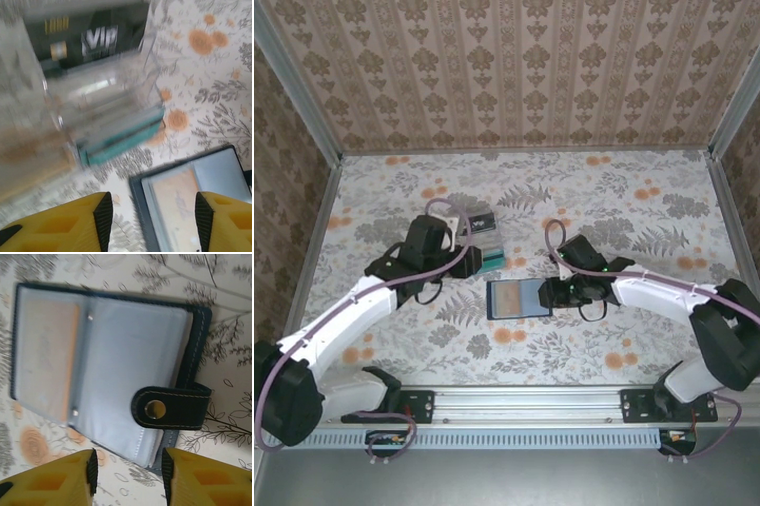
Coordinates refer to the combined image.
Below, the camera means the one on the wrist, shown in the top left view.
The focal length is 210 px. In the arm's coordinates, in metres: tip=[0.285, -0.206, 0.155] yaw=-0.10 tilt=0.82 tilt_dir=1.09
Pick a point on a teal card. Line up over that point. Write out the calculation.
Teal card: at (121, 139)
Where the gripper would land: (105, 195)
Offset right in the picture ≈ 0.007 m
Offset up in the picture ≈ 0.052 m
Picture right, in the arm's axes = (cos(yaw), sin(yaw)) = (cos(-0.10), sin(-0.10)) = (0.995, -0.100)
Picture up, in the arm's axes = (-sin(yaw), cos(yaw)) = (0.100, 0.995)
Move = offset right × picture right + offset up × picture up = 0.007 × (0.995, -0.100) + 0.052 × (0.100, 0.995) = (0.012, 0.051) m
Goal = tip + move = (0.285, -0.206) + (0.012, 0.051) = (0.297, -0.155) m
Distance to move = √(0.012² + 0.051²) = 0.052 m
Already lined up (within 0.02 m)? 0.052 ≥ 0.02, so no
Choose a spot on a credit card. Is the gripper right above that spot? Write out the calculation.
Credit card: at (175, 199)
Where the gripper would land: (105, 195)
Offset right in the picture ≈ 0.078 m
Offset up in the picture ≈ -0.007 m
Picture right, in the arm's axes = (cos(yaw), sin(yaw)) = (cos(-0.10), sin(-0.10)) = (0.995, -0.100)
Picture up, in the arm's axes = (-sin(yaw), cos(yaw)) = (0.100, 0.995)
Move = offset right × picture right + offset up × picture up = 0.078 × (0.995, -0.100) + (-0.007) × (0.100, 0.995) = (0.077, -0.015) m
Goal = tip + move = (0.285, -0.206) + (0.077, -0.015) = (0.362, -0.221) m
Distance to move = √(0.077² + (-0.015)²) = 0.078 m
Lined up (within 0.02 m)? 0.078 ≥ 0.02, so no
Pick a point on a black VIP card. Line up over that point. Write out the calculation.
Black VIP card: at (90, 37)
Where the gripper would land: (105, 195)
Offset right in the picture ≈ -0.033 m
Offset up in the picture ≈ 0.114 m
Picture right, in the arm's axes = (cos(yaw), sin(yaw)) = (cos(-0.10), sin(-0.10)) = (0.995, -0.100)
Picture up, in the arm's axes = (-sin(yaw), cos(yaw)) = (0.100, 0.995)
Move = offset right × picture right + offset up × picture up = -0.033 × (0.995, -0.100) + 0.114 × (0.100, 0.995) = (-0.021, 0.117) m
Goal = tip + move = (0.285, -0.206) + (-0.021, 0.117) = (0.264, -0.089) m
Distance to move = √((-0.021)² + 0.117²) = 0.119 m
Already lined up (within 0.02 m)? 0.119 ≥ 0.02, so no
